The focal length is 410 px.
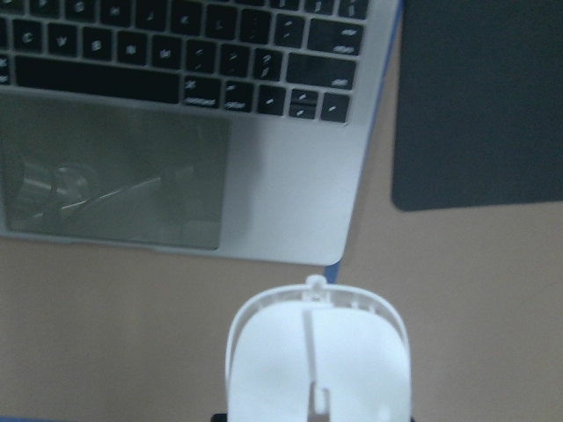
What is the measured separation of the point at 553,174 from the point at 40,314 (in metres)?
0.364

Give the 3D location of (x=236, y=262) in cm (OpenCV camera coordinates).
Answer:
(-3.1, 3.4, 28.1)

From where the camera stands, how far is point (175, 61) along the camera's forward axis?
8.94 inches

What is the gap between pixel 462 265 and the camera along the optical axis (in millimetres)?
288

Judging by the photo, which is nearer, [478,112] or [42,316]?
[478,112]

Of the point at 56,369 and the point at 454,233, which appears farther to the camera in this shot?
the point at 56,369

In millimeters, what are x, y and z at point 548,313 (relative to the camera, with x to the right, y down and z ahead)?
(202, 76, 308)

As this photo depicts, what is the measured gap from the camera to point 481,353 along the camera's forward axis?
0.318m

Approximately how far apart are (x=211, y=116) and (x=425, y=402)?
0.917 ft

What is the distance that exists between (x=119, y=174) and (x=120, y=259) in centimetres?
6.2

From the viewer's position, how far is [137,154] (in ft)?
0.814

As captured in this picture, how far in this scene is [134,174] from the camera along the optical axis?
253mm

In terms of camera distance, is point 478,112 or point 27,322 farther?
point 27,322

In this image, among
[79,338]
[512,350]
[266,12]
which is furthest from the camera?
[512,350]

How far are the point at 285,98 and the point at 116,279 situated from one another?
168 mm

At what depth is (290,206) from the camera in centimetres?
26.5

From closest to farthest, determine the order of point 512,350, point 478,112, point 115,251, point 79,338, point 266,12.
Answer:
point 266,12 < point 478,112 < point 115,251 < point 79,338 < point 512,350

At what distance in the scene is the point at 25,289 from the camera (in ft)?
0.931

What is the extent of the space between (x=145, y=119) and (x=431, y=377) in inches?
11.20

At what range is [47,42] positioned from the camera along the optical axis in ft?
0.729

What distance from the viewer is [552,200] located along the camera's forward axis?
0.274 meters

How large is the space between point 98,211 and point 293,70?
15.1cm

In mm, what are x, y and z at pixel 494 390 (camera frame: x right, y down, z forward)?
(174, 146, 333)
